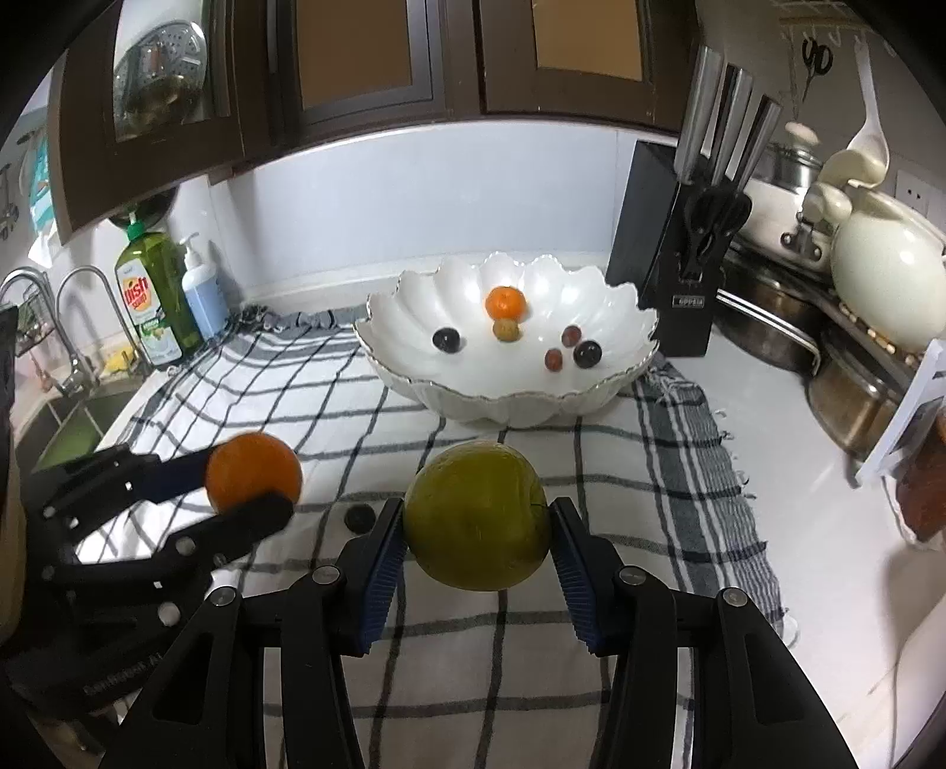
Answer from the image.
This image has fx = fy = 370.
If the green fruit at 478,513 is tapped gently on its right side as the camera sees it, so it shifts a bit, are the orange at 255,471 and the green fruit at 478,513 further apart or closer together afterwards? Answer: closer together
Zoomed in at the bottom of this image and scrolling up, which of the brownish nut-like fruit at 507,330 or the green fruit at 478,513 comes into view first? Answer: the green fruit
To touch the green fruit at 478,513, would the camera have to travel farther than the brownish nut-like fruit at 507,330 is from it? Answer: no
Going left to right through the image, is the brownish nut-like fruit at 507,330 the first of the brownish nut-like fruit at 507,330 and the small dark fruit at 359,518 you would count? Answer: no
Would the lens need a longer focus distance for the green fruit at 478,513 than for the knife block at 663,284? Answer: no
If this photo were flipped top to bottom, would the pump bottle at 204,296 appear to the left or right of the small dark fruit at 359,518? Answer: left
